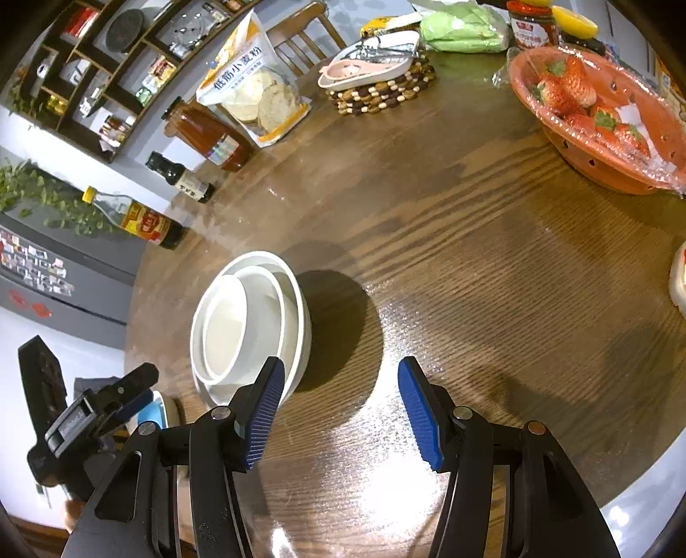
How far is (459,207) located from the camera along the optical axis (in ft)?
0.62

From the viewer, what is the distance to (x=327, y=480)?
0.17 m

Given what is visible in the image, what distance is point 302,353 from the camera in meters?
0.16

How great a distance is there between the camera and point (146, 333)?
1.480 feet

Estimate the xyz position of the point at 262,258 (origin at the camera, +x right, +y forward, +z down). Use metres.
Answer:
(-0.061, 0.200, -0.027)

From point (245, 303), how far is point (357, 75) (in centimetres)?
31.4

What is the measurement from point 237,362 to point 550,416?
206mm

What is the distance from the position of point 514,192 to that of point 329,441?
24.7cm

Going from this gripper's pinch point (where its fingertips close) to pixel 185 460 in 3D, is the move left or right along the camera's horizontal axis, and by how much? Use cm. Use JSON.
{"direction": "left", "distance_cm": 5.3}

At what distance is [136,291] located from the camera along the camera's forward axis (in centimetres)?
59.1

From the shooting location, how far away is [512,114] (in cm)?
18.0

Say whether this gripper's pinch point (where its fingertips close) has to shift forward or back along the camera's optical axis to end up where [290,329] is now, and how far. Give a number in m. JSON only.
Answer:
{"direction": "forward", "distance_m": 0.034}

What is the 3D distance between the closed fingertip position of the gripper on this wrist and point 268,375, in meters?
0.04

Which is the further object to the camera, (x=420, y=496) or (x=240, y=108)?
(x=240, y=108)

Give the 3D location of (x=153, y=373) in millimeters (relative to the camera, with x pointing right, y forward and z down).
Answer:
(-147, 163, 63)

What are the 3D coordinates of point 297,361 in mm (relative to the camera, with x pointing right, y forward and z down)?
(-26, 154, 41)

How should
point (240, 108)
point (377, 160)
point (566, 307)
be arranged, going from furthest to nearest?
point (240, 108), point (377, 160), point (566, 307)

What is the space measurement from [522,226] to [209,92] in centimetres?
43.8

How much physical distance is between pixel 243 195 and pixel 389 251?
0.912 feet

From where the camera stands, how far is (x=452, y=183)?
19.7 cm

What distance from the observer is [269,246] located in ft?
0.96

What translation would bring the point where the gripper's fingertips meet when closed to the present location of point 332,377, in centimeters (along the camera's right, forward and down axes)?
(-0.8, 7.3, 3.0)

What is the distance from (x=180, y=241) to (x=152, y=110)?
110.5 cm

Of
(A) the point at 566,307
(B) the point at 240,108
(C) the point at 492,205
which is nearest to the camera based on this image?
(A) the point at 566,307

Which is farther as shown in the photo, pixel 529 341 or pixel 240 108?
pixel 240 108

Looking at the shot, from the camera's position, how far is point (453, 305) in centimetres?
17.1

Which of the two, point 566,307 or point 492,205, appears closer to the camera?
point 566,307
